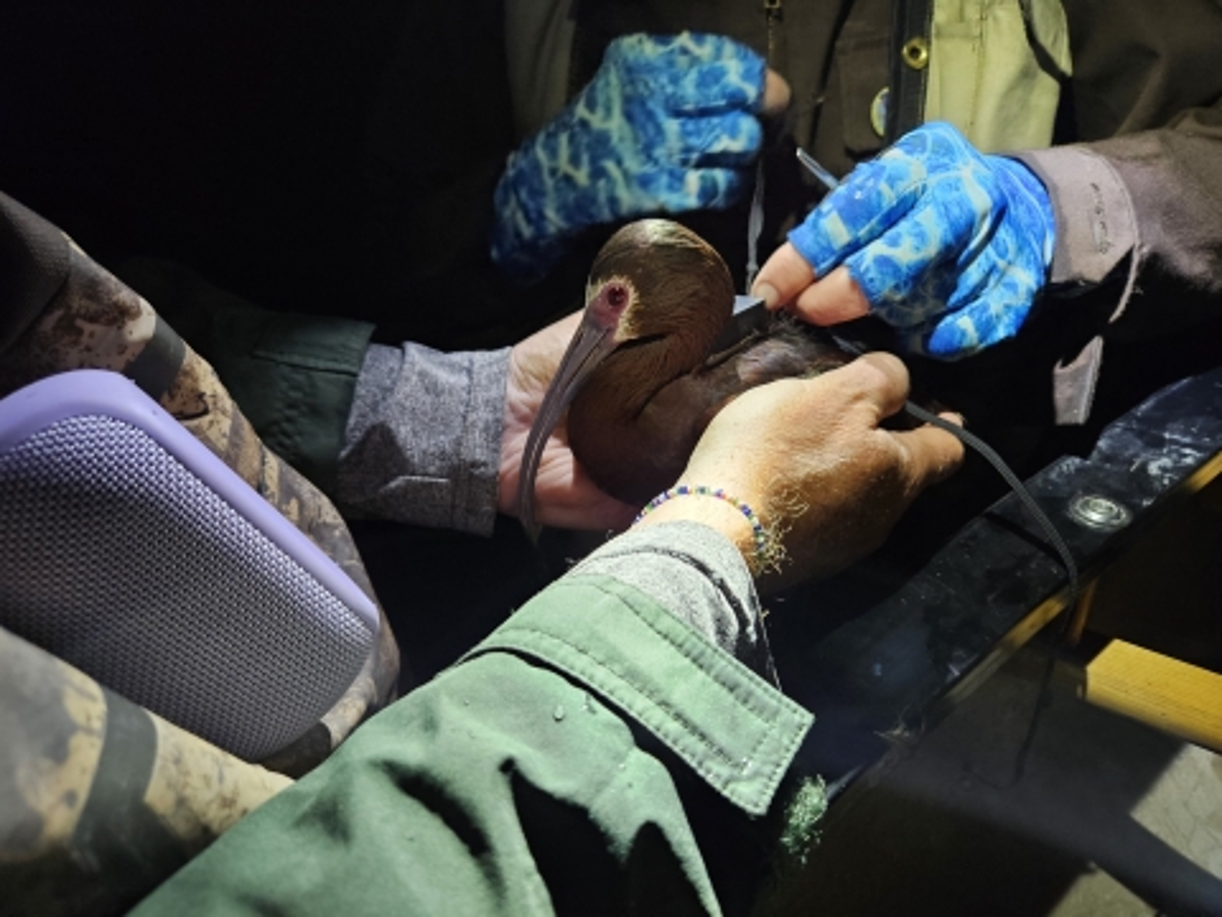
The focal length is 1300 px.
In the actual world, the blue patterned glove near [632, 146] is how far from the beaded bracelet near [719, 495], in centimeters?

approx. 27.3 cm

How much farther off is the blue patterned glove near [632, 146] than the beaded bracelet near [719, 495], in centimeters?

approx. 17.2 cm

What's the camera depth reading for pixel [1162, 696], in centimeters?

approx. 71.3 cm

How far would I have to move to get from pixel [350, 120] to pixel [62, 510] in a straight line, in centimeters?

approx. 45.6 cm

Work out how far pixel [350, 120] is from the camera's viewpoint. (in centimeters)

approx. 87.4 cm

Would you say pixel [80, 543] lies more than 71 cm from where the camera is? Reply YES or NO.

NO

From this vantage point, how far off is pixel [62, 510], in centimeters?

approx. 49.2 cm

how far is pixel [80, 543] from pixel [1162, 696] in real life
(in centimeters)

approx. 55.7 cm

